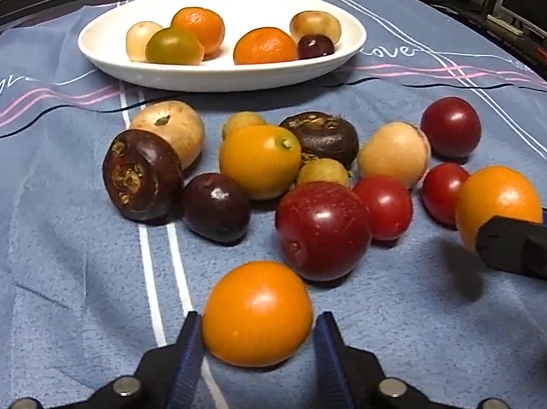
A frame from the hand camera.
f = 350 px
With two side-by-side cameras at this spot, which would have the bigger pixel offset between views: the tan round fruit at (396, 152) or the mandarin at (256, 318)?
=> the mandarin
Trimming a strip off just one side edge, which side, left or right, would you crop to cut out the mandarin at (256, 318) but keep the tan round fruit at (396, 152)?
=> left
With equal real widths, which would appear narrower in the image: the tan round fruit at (396, 152) or the mandarin at (256, 318)?
=> the tan round fruit
Which half of the photo could you skip when looking for the tan round fruit at (396, 152), right or left?
=> left
